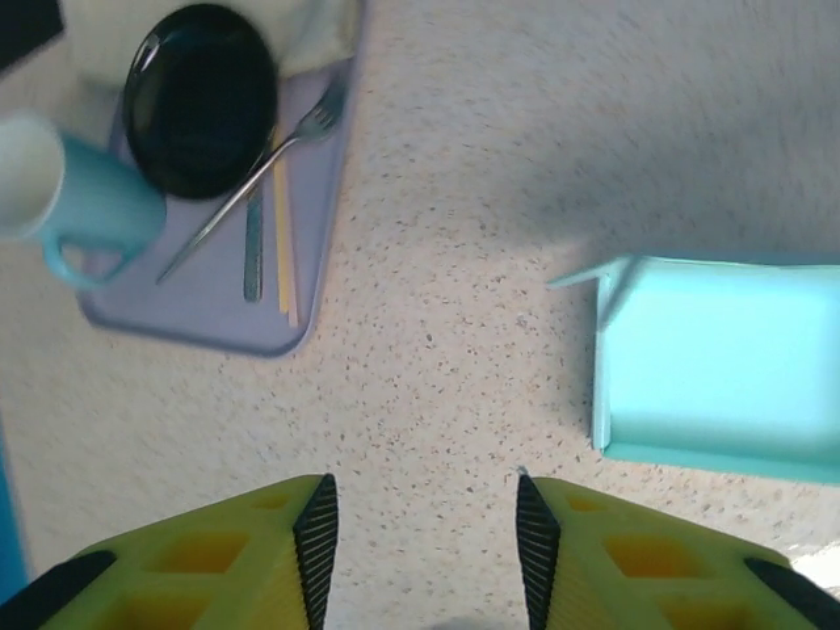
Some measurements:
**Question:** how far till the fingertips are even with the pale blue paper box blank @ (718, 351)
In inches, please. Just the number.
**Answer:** 7.9

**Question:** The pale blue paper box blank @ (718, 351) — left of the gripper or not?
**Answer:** No

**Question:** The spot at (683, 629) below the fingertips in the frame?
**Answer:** Yes

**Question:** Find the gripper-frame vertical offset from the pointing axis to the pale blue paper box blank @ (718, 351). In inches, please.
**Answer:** down: 3.4

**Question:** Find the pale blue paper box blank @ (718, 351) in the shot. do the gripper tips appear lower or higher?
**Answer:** Lower

